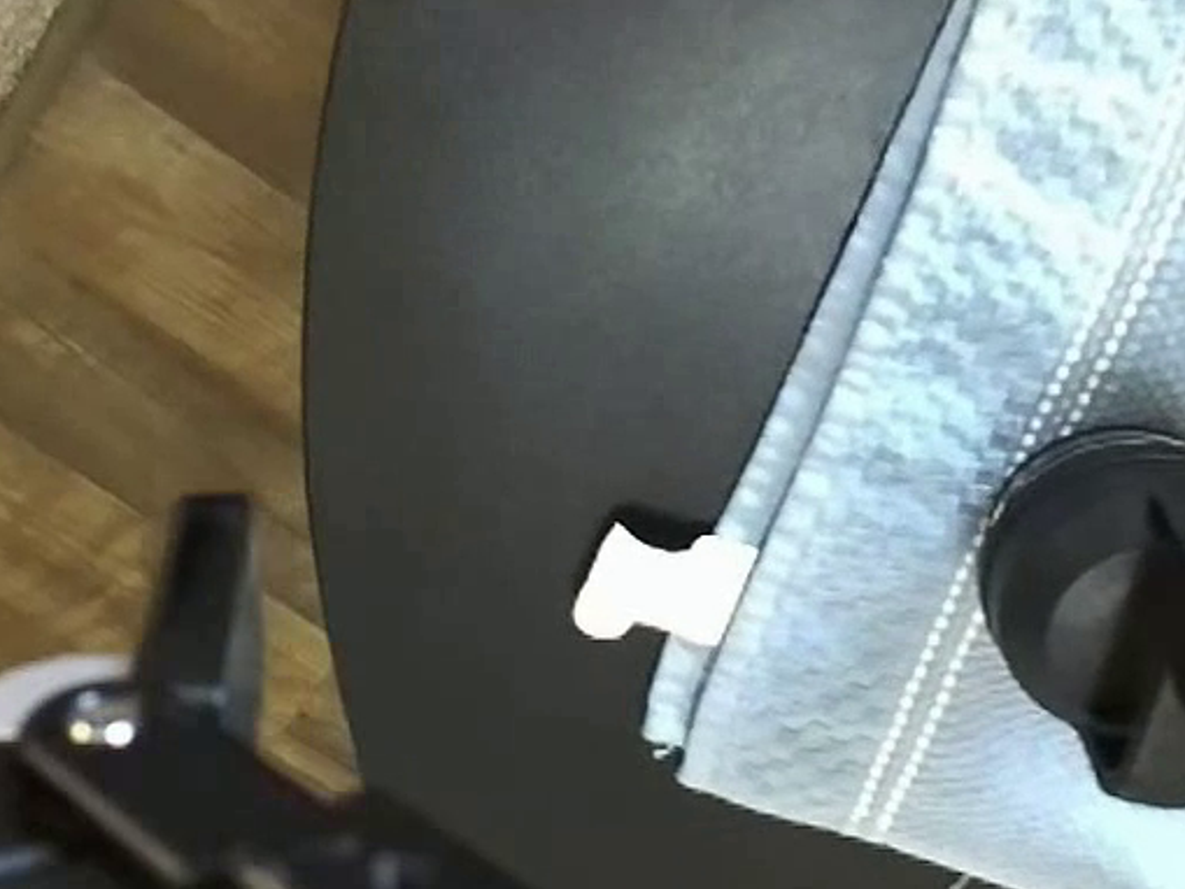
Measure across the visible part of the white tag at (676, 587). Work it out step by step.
True span ~ 4.5 cm
Opposite edges: (584, 578), (741, 594)
Apparent span = sqrt((741 - 584)**2 + (594 - 578)**2) = 158 px
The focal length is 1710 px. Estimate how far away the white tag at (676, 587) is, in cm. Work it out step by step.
Depth = focal length * true span / apparent span = 1710 * 4.5 / 158 = 48.7 cm
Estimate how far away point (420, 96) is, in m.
0.441
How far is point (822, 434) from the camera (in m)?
0.461
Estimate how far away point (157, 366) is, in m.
1.295
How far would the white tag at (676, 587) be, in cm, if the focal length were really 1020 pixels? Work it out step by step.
Depth = focal length * true span / apparent span = 1020 * 4.5 / 158 = 29.1 cm
